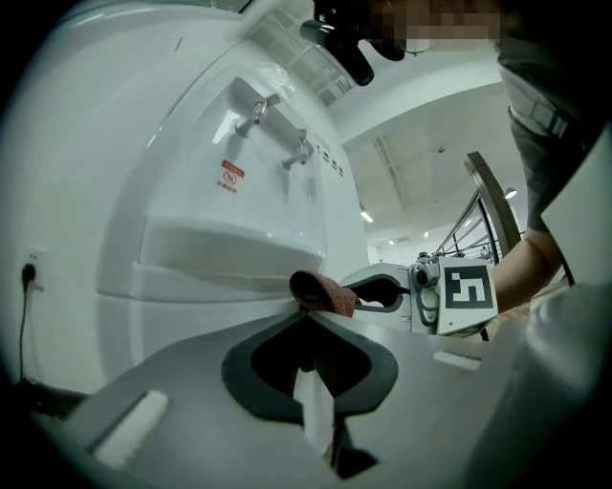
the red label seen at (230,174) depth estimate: 170 millimetres
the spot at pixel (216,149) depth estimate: 154 millimetres
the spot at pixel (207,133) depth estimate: 140 millimetres
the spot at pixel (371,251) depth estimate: 6931 millimetres
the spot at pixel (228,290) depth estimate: 110 millimetres
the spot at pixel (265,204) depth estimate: 210 millimetres
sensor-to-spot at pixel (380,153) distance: 3055 millimetres
